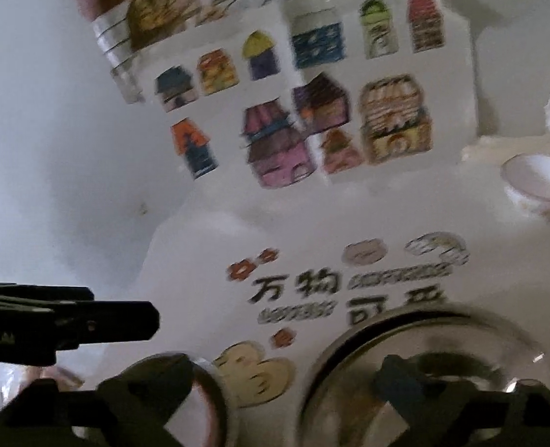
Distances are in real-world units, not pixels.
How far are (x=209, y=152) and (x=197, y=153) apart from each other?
0.02 m

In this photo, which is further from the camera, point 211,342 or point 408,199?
point 408,199

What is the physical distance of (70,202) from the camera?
0.51 meters

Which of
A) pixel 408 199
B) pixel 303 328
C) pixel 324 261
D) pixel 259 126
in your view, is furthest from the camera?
pixel 259 126

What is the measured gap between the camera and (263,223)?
0.42m

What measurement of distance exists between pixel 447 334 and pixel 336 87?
0.920ft

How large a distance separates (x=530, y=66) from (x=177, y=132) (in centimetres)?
43.0

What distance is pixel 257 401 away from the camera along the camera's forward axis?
0.802ft

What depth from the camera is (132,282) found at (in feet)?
1.97

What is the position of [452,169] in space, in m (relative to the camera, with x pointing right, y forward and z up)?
(0.205, 0.388, 0.068)

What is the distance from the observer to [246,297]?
33.6cm

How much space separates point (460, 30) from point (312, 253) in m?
0.29

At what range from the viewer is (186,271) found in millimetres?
401

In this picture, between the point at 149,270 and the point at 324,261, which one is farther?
the point at 149,270

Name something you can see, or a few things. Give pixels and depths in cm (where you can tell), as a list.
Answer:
- smaller round dish (208, 402): 20.0 cm
- larger steel bowl (420, 373)

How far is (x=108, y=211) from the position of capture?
20.18 inches

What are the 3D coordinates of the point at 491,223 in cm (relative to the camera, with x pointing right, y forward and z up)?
(20.6, 30.5, 0.6)

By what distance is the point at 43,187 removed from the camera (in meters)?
0.50
